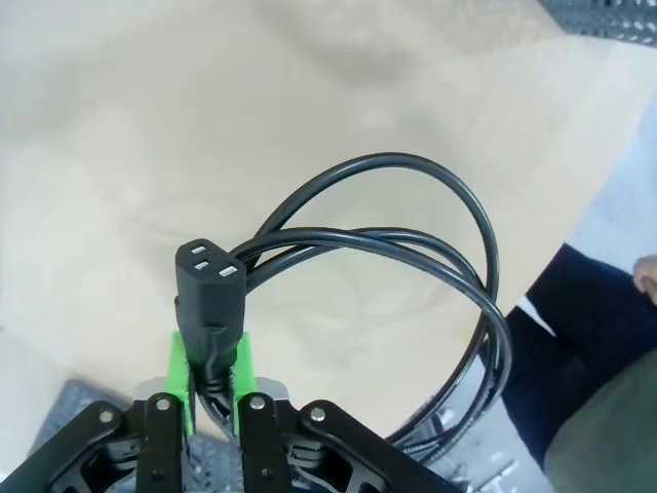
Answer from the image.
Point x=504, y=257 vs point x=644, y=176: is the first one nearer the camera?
yes
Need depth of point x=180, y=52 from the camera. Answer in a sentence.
In camera coordinates, point x=180, y=52 has a depth of 18.7cm.
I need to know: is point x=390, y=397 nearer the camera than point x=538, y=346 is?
yes
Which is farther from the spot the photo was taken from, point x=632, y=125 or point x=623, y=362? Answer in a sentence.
Of the pair point x=632, y=125 and point x=623, y=362, the one farther out is point x=623, y=362.
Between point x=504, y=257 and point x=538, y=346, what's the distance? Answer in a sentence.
Measured in 3D, the distance from point x=504, y=257 to point x=538, y=346 is 43.0cm.
